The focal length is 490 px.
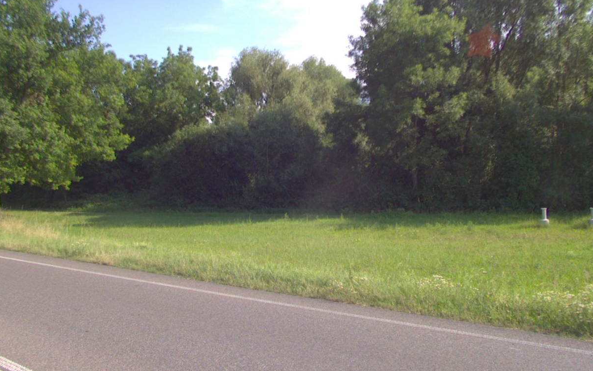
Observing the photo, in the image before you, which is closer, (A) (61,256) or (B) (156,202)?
(A) (61,256)

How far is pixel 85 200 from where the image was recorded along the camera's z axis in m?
57.9

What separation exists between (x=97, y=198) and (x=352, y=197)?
1185 inches

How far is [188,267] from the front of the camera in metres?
10.3

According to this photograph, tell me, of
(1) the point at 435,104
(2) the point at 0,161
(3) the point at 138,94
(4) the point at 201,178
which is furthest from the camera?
(3) the point at 138,94

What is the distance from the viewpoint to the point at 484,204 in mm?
32837

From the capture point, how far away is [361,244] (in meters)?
18.9

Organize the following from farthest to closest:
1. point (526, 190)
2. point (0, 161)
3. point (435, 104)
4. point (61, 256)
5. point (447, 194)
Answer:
point (447, 194) > point (435, 104) > point (526, 190) > point (0, 161) > point (61, 256)

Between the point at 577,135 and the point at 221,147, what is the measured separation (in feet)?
84.3

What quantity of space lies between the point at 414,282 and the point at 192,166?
38394 mm

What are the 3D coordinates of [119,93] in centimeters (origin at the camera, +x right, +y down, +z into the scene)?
(-1130, -571, 3071)

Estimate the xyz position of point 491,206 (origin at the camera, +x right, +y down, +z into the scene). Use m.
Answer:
(12.54, 1.38, 32.86)

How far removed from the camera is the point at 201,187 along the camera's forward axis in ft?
147

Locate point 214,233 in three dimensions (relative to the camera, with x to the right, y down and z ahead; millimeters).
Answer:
(-4415, 2508, 25995)

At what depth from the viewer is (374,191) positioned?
3655 centimetres

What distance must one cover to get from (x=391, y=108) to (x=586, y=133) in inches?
437

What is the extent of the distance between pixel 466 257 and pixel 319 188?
25.1m

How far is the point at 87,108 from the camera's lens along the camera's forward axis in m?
28.2

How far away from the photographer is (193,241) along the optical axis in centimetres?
2161

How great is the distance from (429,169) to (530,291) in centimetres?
2716

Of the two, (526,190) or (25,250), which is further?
(526,190)

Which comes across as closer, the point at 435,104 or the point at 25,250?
the point at 25,250

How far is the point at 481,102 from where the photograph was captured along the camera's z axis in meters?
34.4
